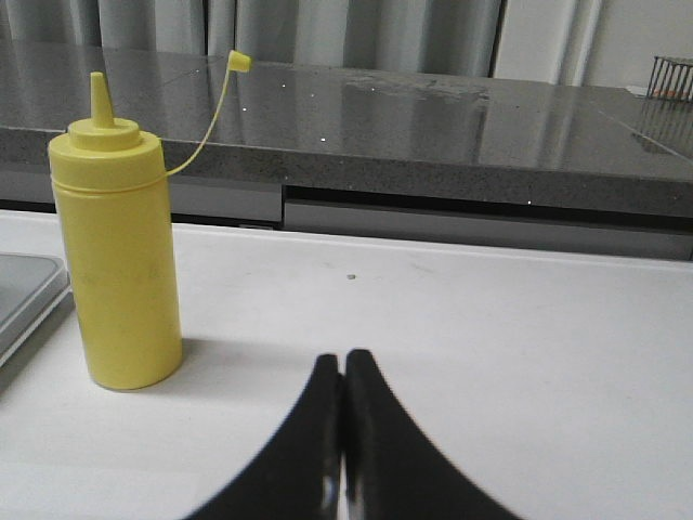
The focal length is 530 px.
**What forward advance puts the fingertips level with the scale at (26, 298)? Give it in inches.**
about 9.8 inches

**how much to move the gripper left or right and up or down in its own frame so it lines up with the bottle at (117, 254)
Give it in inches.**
5.3 inches left, 1.6 inches down

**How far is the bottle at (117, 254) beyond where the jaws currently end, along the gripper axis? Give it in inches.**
about 7.5 inches

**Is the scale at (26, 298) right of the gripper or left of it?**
left

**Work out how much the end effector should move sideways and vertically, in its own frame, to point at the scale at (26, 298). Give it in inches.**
9.1 inches left, 3.9 inches down

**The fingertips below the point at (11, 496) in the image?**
no

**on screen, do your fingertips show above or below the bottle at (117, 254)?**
below

